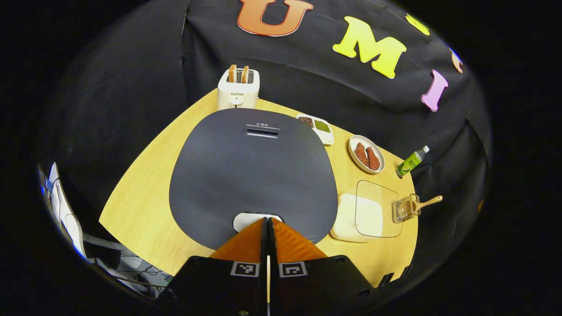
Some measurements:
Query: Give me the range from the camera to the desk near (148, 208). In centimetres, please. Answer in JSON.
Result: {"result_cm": 24.1}
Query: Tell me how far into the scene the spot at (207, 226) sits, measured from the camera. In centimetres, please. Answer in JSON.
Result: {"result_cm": 12.7}
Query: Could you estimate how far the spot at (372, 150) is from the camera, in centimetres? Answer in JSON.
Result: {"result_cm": 58.3}
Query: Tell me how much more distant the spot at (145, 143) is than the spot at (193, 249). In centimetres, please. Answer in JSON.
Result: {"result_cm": 37.0}
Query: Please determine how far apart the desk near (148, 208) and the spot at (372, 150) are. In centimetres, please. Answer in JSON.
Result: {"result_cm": 81.4}
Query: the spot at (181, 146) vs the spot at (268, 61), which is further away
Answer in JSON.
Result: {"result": "spot at (268, 61)"}
